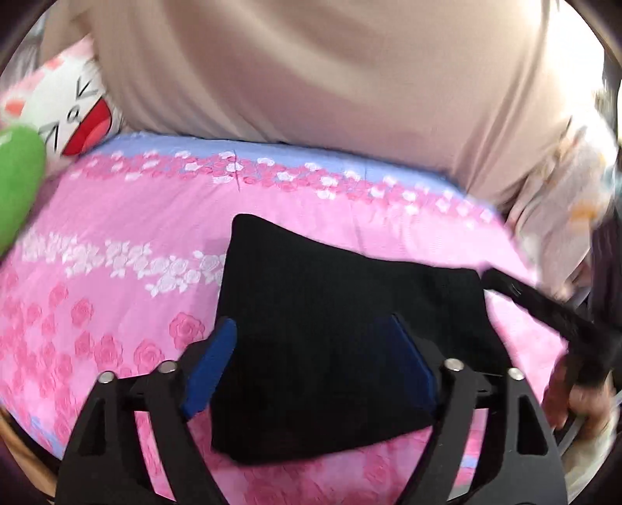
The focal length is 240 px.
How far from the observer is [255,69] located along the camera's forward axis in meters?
0.344

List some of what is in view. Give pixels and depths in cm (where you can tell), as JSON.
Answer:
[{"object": "blue band", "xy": [272, 150]}, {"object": "black pants", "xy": [331, 330], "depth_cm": 20.7}, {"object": "pink rose-print bedsheet", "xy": [117, 233], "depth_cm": 25.9}, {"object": "beige curtain", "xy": [311, 70], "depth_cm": 34.3}]

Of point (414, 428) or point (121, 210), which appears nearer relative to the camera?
point (414, 428)

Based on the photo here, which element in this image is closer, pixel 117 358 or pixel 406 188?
pixel 117 358

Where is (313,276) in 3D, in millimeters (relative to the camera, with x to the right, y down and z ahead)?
(5, 24, 239)

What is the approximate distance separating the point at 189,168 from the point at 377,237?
0.372 m

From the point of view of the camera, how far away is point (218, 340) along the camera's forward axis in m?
0.094

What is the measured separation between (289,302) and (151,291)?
15.6cm

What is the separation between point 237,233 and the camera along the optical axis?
0.825 ft

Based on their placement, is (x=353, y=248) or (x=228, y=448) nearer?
(x=228, y=448)

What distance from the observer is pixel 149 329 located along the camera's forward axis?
0.627 feet

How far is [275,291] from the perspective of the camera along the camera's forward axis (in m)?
0.220

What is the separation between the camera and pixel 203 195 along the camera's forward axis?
1.168 feet

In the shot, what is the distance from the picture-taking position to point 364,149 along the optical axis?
52.3cm

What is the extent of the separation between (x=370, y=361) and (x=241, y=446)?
0.132m

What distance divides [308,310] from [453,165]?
59.2 cm

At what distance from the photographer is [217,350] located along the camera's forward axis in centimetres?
9.1

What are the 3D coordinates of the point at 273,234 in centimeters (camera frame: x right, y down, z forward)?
(-3.9, -2.0, 26.1)
